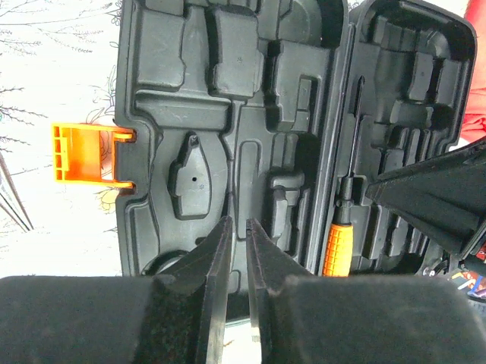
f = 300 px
[request] Operator check: the screwdriver at <339, 240> left or right of TCP?
[reply] Right
[request] how far till the fingertips are even with the red cloth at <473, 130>
[reply] 17.2 centimetres
[request] Camera view: the red cloth left or right of the gripper?
[reply] Right
[request] What's the z-distance of the black case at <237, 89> from the camera?
[reply] 18.7 centimetres
[request] How far to go forward till I'm level with the screwdriver at <339, 240>?
[reply] 4.6 centimetres
[request] Is the gripper pointing at the black case tightly enough, meaning within 3.5 centimetres?
[reply] Yep
